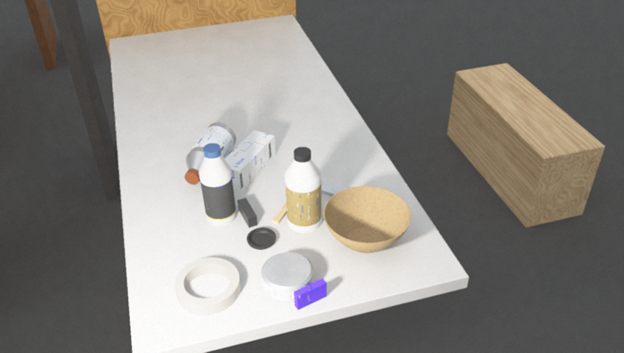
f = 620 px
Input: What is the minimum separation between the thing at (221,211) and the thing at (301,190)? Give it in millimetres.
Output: 97 millimeters
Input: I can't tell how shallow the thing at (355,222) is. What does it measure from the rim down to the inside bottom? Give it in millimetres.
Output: 63 millimeters
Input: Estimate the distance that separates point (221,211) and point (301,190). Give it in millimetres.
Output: 162 millimeters
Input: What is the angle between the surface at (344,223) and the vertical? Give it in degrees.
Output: 41 deg
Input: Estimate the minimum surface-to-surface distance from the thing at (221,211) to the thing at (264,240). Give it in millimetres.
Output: 51 millimeters
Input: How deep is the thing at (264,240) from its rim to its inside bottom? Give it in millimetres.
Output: 7 millimeters
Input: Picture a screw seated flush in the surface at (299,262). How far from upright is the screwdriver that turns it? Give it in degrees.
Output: 0 deg
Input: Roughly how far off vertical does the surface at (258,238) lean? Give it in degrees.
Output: 90 deg
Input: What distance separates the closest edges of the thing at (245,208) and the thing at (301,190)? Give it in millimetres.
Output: 55 millimeters
